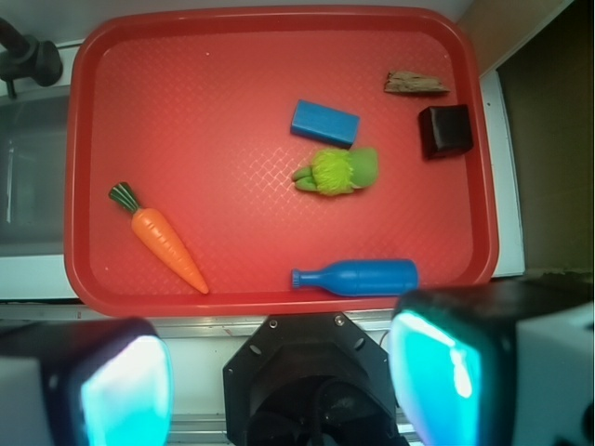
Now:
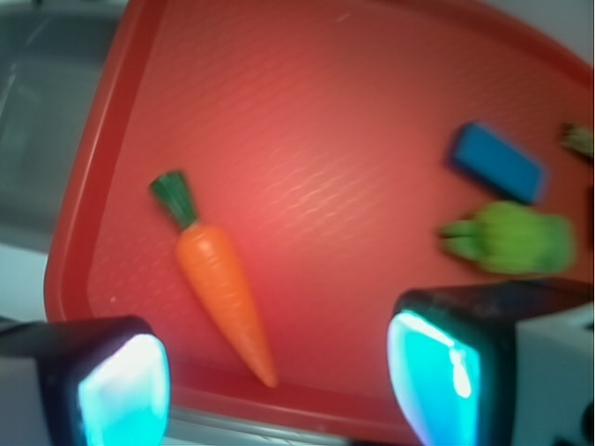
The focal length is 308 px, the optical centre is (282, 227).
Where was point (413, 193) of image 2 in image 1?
[272, 157]
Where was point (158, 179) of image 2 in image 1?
[112, 189]
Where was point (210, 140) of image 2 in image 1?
[139, 159]
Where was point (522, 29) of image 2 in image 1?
[336, 15]
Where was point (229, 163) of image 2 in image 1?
[153, 170]
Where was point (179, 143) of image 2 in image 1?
[122, 166]
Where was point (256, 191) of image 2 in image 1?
[173, 183]
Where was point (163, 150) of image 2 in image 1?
[113, 172]
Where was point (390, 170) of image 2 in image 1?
[255, 146]
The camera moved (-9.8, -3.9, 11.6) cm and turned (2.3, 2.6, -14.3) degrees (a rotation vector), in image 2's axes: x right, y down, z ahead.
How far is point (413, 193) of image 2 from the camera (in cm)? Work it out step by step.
Same point in image 1: (272, 157)
Lens distortion: small
Without the rotation = (272, 157) rotated by (-2.3, -2.6, 14.3) degrees = (274, 168)
Shift in x = 274 - 413 = -139 px
Pixels from centre = 274 - 282 = -8 px
Depth = (focal length · move right - pixels from centre · move ahead) / shift = (308 · (-9.8) - (-8) · 11.6) / (-139) = (-3018.4 - (-92.8)) / (-139) = -2925.6 / (-139) = 21.0 cm
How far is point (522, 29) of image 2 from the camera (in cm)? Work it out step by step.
Same point in image 1: (336, 15)
Lens distortion: too large to triangulate
Depth by eye ≈ 22.5 cm
